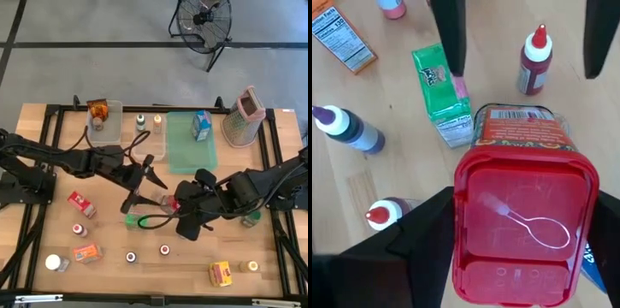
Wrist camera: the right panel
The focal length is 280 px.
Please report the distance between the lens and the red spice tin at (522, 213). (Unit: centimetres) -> Roughly 8.9 centimetres.
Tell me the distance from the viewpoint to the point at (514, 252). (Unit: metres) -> Maybe 0.094 metres.
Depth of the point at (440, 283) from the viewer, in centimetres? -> About 8.5 centimetres from the camera.
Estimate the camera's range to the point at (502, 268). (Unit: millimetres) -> Its depth is about 97 millimetres.
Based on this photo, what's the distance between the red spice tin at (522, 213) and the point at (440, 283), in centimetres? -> 3.3 centimetres
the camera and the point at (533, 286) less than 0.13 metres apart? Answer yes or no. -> Yes
